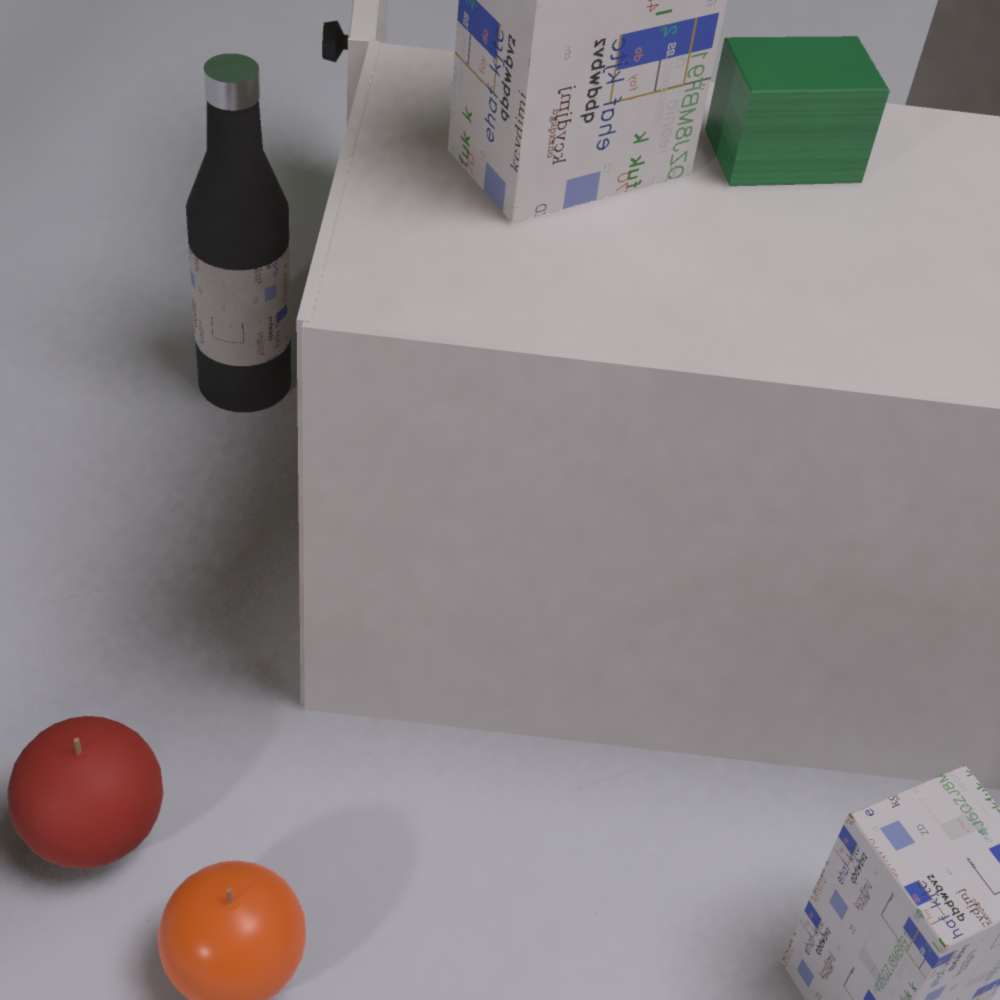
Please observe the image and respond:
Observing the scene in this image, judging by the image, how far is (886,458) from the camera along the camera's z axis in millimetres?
684

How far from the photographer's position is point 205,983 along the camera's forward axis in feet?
2.281

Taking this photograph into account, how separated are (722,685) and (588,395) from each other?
0.210 m

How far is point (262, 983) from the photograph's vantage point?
70.1 cm

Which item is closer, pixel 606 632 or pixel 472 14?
pixel 472 14

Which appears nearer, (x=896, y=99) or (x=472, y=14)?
(x=472, y=14)

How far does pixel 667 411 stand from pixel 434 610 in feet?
0.581

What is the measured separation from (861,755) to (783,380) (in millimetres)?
273

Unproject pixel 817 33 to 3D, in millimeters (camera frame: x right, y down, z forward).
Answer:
(282, -414, 1396)

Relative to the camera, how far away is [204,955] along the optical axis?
0.693m

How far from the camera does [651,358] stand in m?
0.661

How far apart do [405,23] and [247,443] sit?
0.524 m

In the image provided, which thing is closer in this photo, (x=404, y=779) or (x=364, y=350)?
(x=364, y=350)

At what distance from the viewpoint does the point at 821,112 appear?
2.387ft

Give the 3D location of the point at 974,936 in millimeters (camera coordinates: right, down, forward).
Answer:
(194, 178, 644)

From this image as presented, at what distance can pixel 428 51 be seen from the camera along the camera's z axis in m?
0.811

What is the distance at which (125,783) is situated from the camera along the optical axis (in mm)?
743

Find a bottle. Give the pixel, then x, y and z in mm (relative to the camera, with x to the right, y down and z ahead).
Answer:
(239,249), at (-151, -145, 911)
